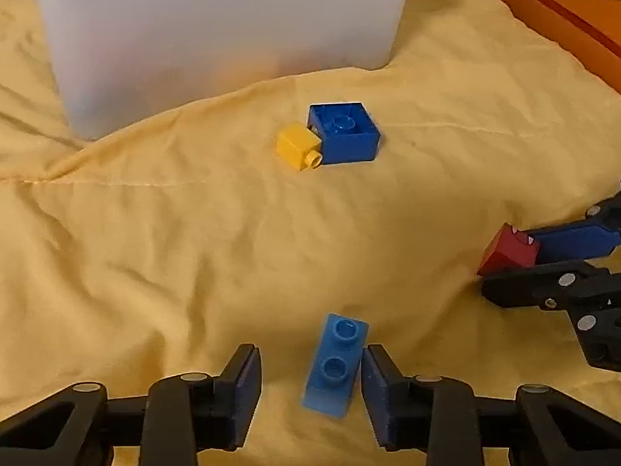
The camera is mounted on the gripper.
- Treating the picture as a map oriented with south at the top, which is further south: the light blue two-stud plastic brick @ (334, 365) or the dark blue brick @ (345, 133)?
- The dark blue brick.
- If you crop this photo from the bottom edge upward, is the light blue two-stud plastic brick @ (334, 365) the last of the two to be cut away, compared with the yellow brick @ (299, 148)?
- No.
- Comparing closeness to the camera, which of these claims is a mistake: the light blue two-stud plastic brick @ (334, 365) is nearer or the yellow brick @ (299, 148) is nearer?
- The yellow brick is nearer.
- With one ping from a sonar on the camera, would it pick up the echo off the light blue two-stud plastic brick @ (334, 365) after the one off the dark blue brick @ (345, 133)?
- No.
